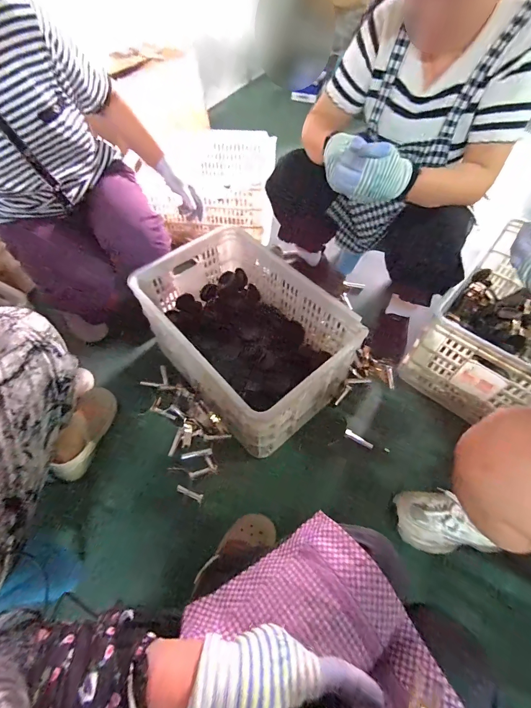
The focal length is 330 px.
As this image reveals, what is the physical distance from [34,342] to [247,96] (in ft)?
7.601

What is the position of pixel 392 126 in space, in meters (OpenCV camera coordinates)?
(0.316, -0.569, 0.817)

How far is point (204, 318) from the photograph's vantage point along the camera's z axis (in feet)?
3.697

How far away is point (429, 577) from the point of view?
33.58 inches

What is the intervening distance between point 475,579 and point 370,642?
0.604m

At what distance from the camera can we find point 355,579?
0.392 m

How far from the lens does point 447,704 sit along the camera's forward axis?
13.43 inches

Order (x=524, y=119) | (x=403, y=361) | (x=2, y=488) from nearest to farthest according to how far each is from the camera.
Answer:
(x=2, y=488), (x=524, y=119), (x=403, y=361)

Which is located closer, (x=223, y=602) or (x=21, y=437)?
(x=223, y=602)

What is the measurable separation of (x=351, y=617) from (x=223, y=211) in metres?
1.265

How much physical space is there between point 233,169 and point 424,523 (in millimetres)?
1501

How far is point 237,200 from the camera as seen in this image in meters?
1.235

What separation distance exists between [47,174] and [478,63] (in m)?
1.027

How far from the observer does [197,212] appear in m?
1.013

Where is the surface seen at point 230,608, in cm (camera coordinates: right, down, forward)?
(-4.4, 31.5, 40.9)

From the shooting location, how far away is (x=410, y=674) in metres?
0.360

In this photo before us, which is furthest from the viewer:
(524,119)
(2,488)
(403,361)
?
(403,361)

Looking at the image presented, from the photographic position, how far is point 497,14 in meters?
0.660

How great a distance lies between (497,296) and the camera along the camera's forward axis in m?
1.202

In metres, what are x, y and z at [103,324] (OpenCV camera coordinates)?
(-0.544, -0.100, 1.097)

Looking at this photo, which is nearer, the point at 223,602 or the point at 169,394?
the point at 223,602

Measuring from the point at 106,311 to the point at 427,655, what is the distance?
1121mm

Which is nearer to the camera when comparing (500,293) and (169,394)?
(169,394)
